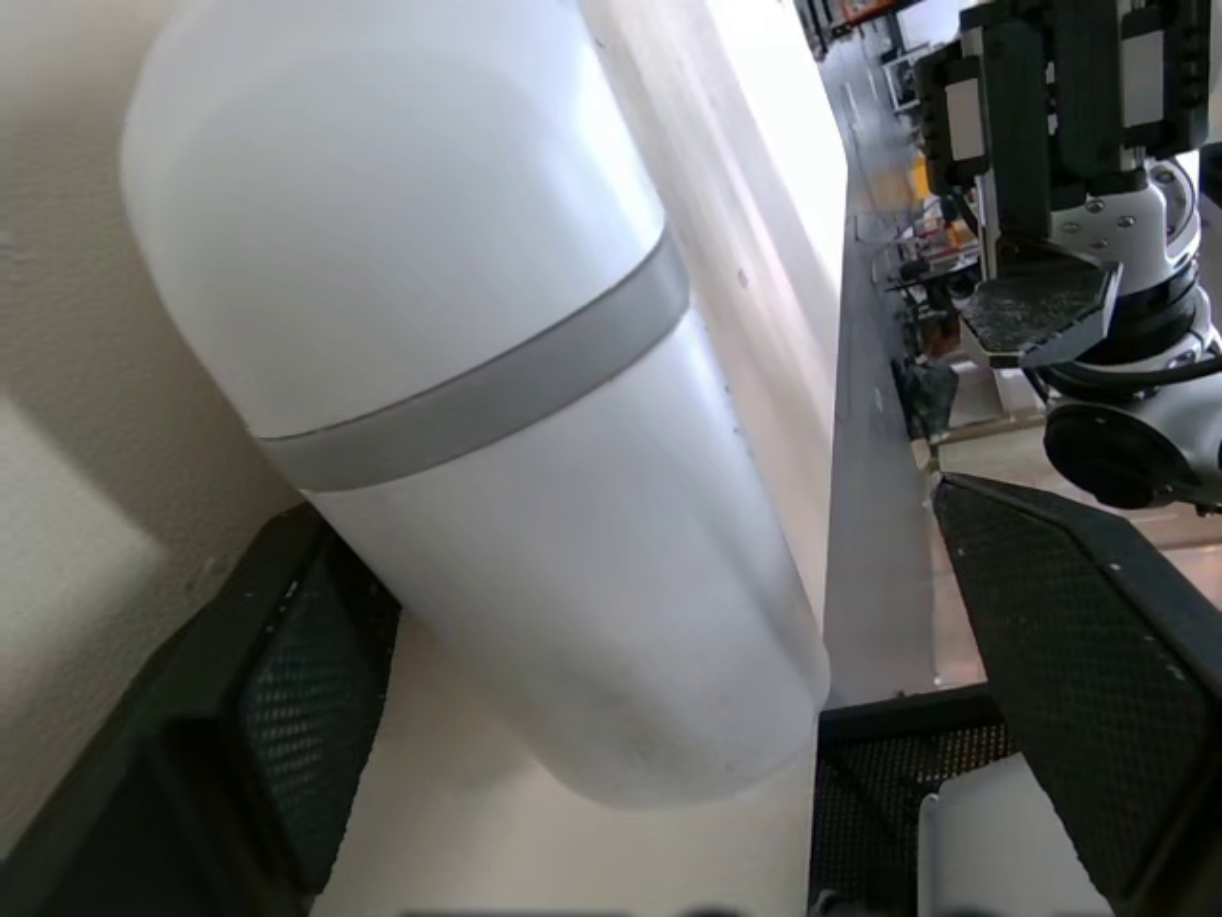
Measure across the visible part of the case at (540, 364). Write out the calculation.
True size ≈ 4.4 cm
Edges: (285, 472), (691, 301)
Size in pixels = √((691 - 285)² + (472 - 301)²) = 441 px
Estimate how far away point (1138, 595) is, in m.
0.06
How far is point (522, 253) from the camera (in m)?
0.06
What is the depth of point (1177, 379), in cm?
31.1
